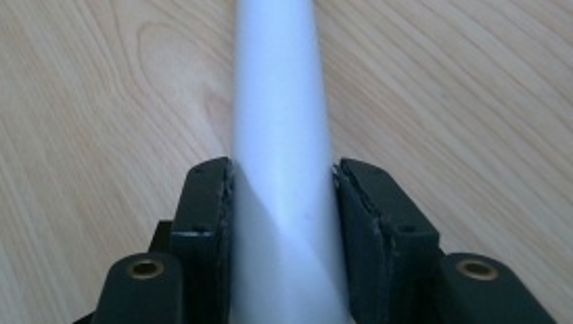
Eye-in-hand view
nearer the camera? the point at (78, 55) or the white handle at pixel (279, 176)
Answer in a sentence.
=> It looks like the white handle at pixel (279, 176) is nearer.
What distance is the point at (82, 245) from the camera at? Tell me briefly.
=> 12.5 cm from the camera.
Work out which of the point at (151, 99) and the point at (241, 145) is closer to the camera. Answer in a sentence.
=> The point at (241, 145) sits closer.
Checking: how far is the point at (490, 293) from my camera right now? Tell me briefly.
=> Somewhere near 6.3 cm.
